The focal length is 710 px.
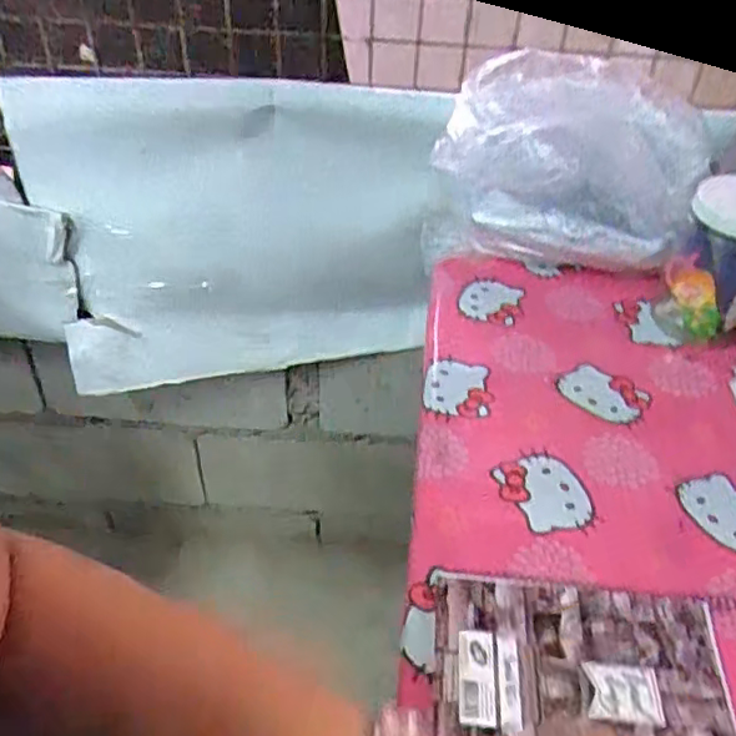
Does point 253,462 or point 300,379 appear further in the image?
point 253,462

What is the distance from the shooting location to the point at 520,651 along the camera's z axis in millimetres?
497

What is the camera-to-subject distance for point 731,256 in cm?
70.6

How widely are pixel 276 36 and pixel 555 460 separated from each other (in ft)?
1.829

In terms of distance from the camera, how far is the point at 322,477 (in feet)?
4.216

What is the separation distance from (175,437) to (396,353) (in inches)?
16.44

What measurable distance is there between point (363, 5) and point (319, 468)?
2.487 ft

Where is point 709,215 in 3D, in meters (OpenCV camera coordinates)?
(0.336, -0.151, 0.697)

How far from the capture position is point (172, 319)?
1.017 m

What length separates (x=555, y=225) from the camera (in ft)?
2.587

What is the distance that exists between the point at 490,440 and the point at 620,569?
0.157 metres

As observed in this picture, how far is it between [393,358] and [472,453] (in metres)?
0.452

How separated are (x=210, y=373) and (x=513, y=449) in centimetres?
55.8

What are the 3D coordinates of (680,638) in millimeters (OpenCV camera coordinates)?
(224, 194, 507)

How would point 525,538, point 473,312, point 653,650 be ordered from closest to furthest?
point 653,650 < point 525,538 < point 473,312

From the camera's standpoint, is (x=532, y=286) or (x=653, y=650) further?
(x=532, y=286)

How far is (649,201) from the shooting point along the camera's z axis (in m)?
0.753

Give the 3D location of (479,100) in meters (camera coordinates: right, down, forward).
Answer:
(0.120, -0.289, 0.762)

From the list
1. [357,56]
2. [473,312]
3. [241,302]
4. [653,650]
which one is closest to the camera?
[653,650]

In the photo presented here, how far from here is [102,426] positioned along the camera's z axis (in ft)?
3.918

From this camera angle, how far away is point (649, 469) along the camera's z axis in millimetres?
629

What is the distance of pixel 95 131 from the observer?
879 mm

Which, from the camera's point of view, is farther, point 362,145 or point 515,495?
point 362,145
